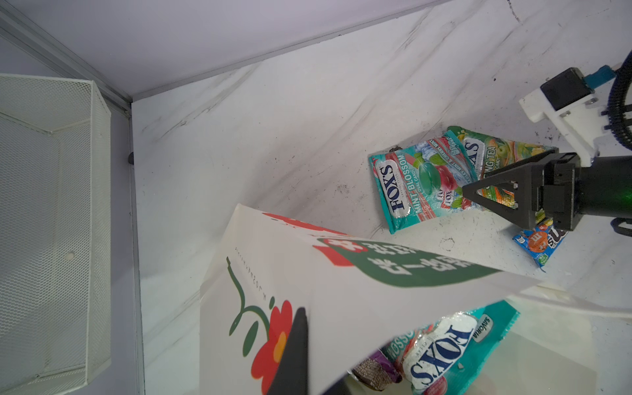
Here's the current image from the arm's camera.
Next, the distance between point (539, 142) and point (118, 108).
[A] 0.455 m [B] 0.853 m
B
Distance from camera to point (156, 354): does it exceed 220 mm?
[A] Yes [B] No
A
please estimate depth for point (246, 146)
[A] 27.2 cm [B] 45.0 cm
B
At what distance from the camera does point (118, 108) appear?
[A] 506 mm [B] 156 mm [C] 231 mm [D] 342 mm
A
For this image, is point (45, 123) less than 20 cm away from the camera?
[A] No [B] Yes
A
